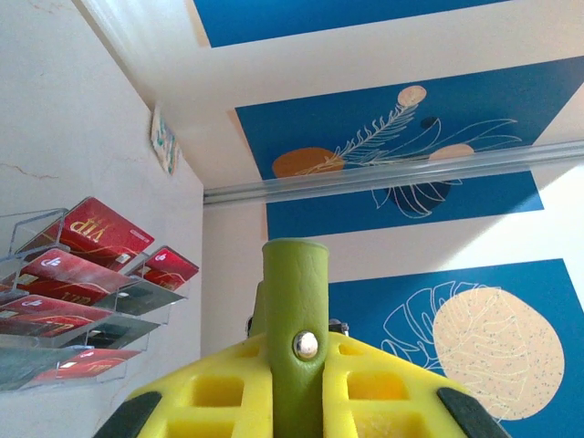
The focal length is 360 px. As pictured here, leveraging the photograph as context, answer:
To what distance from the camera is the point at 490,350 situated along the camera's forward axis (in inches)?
27.22

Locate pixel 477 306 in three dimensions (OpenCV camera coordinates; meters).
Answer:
(0.377, 0.179, 0.725)

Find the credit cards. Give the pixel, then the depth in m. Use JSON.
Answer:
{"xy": [91, 237], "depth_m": 0.241}

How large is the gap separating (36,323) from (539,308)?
82.7 cm

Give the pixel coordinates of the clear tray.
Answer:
(32,222)

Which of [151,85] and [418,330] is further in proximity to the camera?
[418,330]

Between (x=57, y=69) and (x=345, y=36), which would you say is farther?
(x=345, y=36)

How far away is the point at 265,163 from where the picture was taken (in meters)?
0.785

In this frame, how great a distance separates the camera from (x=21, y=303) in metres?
0.211

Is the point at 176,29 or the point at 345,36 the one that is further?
the point at 345,36

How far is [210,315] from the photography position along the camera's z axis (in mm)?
759

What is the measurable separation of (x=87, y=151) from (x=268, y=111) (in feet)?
1.059

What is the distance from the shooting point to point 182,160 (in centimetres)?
69.0

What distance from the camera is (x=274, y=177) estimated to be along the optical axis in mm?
840

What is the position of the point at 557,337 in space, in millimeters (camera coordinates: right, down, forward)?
(517, 231, 692)

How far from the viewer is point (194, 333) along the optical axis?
0.646m

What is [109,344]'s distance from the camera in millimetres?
334

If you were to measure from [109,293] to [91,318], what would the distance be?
23 millimetres

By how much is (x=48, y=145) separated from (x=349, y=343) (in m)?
0.370
